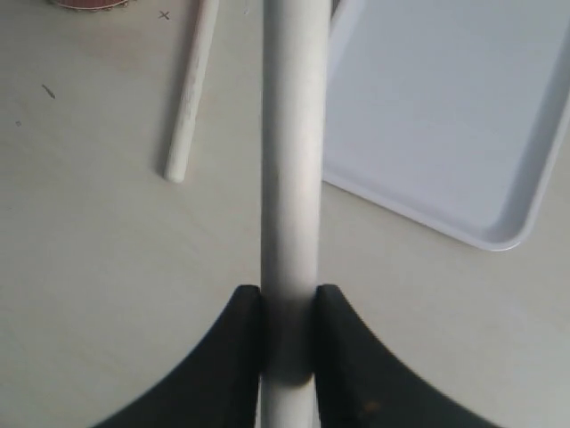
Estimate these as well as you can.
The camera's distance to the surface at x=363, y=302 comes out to 0.318 meters.
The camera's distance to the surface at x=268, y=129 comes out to 0.097 meters.
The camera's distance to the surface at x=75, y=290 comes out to 0.312 meters.
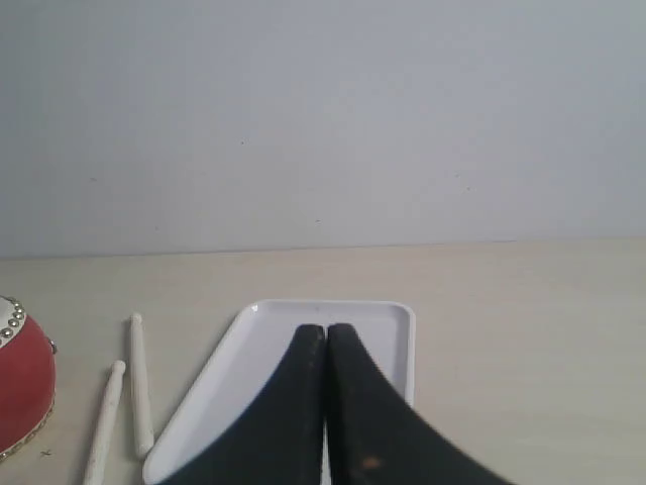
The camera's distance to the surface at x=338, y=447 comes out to 0.080 meters.
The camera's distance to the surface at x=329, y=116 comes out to 0.616 meters.
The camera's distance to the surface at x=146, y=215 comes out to 0.711 meters.
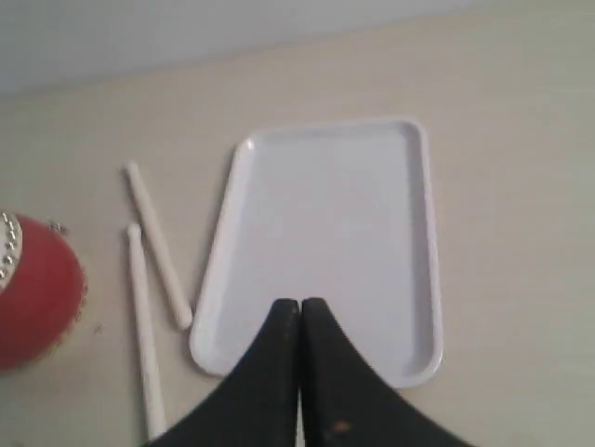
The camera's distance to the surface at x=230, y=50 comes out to 0.575 meters.
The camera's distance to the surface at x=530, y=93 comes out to 0.457 meters.
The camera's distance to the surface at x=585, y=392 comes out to 0.297 meters.
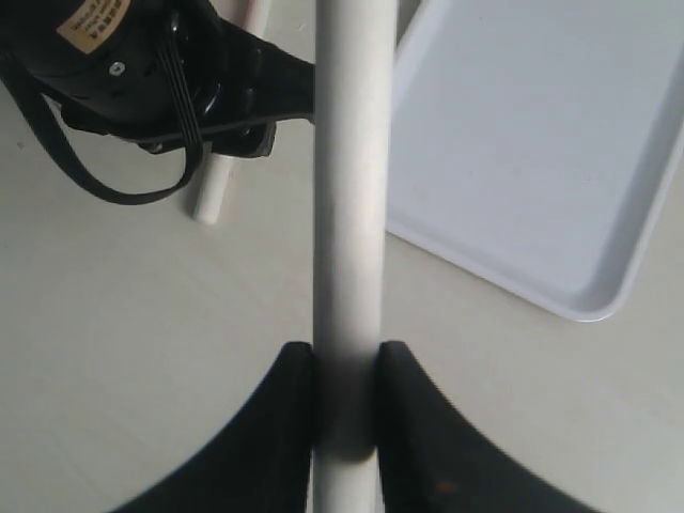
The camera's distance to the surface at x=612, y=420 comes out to 0.322 meters.
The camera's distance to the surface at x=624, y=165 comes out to 0.350 meters.
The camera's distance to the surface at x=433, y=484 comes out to 0.066 meters.
